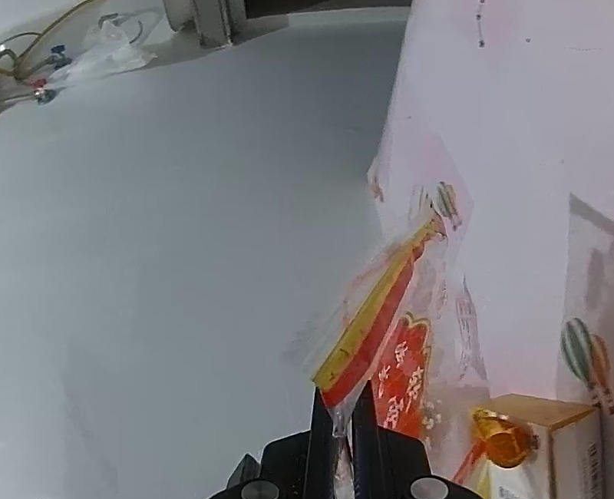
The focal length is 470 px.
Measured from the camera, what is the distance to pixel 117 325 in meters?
0.655

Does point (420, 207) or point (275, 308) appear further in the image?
point (275, 308)

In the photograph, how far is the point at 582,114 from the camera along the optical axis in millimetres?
171

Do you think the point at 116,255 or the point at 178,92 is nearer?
the point at 116,255

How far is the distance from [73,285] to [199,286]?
0.735 ft

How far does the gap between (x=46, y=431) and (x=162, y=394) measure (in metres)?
0.197

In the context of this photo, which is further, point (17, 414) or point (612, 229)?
point (17, 414)

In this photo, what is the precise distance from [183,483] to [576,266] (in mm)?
525

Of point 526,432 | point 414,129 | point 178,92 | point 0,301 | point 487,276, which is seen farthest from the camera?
point 178,92

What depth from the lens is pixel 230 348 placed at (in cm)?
62.5

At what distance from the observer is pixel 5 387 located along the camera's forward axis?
0.609 metres

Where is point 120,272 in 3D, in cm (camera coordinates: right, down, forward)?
(-29.7, 3.4, 70.6)

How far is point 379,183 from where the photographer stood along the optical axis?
0.640 m

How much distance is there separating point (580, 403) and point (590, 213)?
92 mm

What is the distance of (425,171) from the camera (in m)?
0.426

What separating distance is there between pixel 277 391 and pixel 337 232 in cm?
26.0

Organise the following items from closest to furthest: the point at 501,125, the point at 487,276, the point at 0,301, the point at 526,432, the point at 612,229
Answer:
the point at 612,229 → the point at 526,432 → the point at 501,125 → the point at 487,276 → the point at 0,301

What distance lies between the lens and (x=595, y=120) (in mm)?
162

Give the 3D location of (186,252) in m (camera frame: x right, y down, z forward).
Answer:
(-0.188, 0.004, 0.716)

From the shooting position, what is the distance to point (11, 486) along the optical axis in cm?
52.5

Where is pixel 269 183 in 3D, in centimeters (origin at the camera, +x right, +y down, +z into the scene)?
(-6.3, -11.0, 78.3)

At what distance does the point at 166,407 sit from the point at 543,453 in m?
0.517

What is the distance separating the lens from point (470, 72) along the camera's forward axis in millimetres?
284
